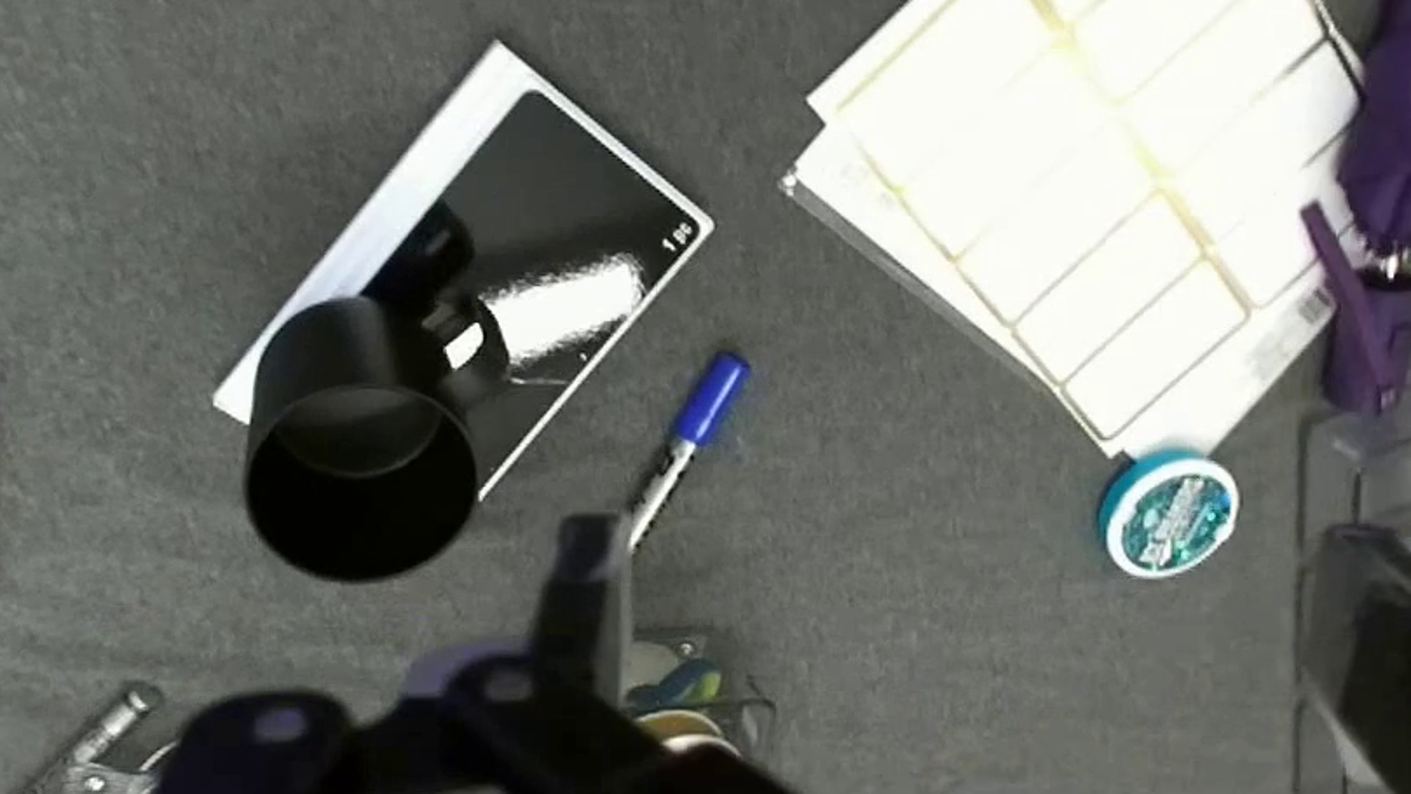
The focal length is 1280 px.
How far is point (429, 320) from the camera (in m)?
0.556
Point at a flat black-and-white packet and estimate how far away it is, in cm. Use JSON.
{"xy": [552, 191], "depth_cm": 54.5}
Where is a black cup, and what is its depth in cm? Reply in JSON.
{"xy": [335, 355], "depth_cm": 47.1}
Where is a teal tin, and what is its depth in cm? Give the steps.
Location: (1167, 517)
Edge pixels: (1114, 565), (1216, 462)
Size in pixels = √((1216 − 1114)² + (565 − 462)²) = 145 px
Actual size ≈ 8.2 cm
Distance = focal length × actual size / size in pixels = 1280 × 8.2 / 145 = 72.4 cm
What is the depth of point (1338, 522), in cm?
79.3
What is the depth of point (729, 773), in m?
0.094
